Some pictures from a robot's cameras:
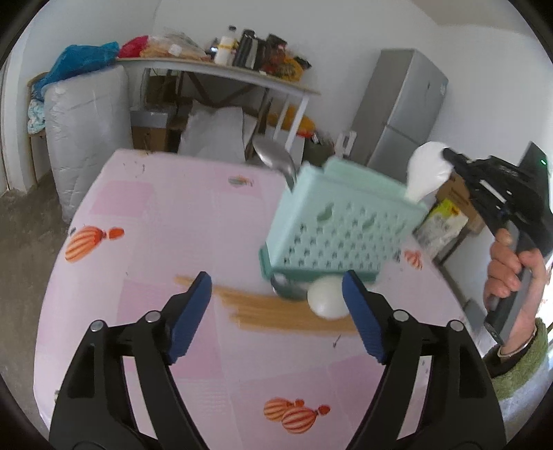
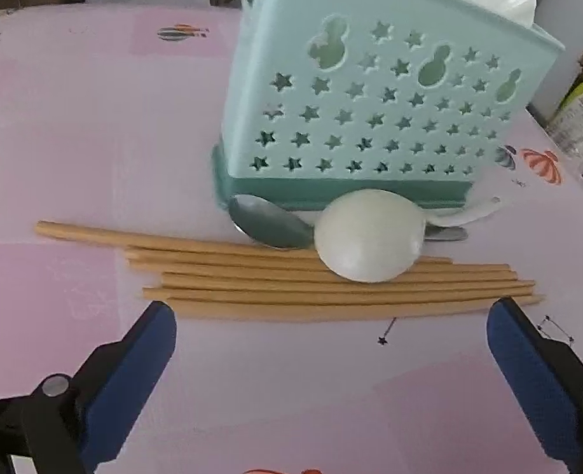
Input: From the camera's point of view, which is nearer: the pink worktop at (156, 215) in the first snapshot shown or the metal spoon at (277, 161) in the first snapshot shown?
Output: The metal spoon.
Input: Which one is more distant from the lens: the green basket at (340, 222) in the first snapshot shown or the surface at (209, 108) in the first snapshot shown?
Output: The surface at (209, 108) in the first snapshot shown.
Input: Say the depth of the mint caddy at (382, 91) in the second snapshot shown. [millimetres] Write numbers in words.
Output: One hundred seventy-three millimetres.
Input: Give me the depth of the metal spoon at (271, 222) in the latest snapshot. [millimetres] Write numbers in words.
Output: One hundred ninety-five millimetres.
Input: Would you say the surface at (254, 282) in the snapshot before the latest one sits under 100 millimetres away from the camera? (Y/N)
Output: N.
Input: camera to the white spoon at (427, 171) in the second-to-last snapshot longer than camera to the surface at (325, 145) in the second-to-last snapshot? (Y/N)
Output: N.
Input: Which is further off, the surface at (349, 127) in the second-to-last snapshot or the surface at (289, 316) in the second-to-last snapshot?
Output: The surface at (349, 127) in the second-to-last snapshot.
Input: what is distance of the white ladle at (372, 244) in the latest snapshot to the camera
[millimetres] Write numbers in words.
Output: One hundred eighty-nine millimetres.
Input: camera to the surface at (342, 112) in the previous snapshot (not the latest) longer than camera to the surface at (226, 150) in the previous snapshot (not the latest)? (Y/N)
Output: Y.
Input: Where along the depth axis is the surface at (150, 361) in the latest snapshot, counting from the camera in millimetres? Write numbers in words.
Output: Ninety-five millimetres.
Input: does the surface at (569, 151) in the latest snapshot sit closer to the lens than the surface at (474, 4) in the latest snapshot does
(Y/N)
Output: N.
